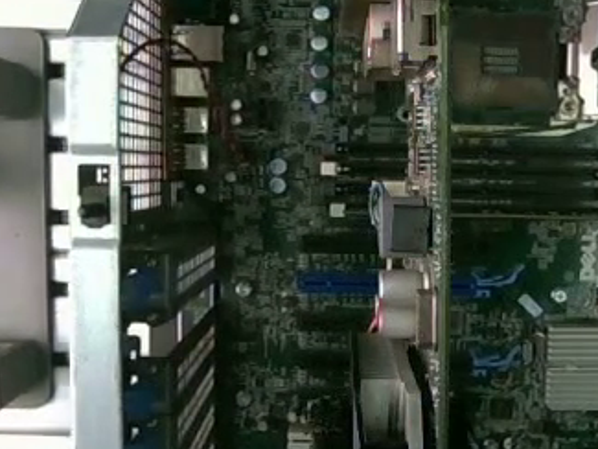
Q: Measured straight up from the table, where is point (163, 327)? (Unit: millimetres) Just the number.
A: 119
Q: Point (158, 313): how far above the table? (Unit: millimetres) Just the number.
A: 126
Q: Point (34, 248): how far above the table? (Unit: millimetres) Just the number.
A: 0
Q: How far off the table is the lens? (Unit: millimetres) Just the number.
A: 392
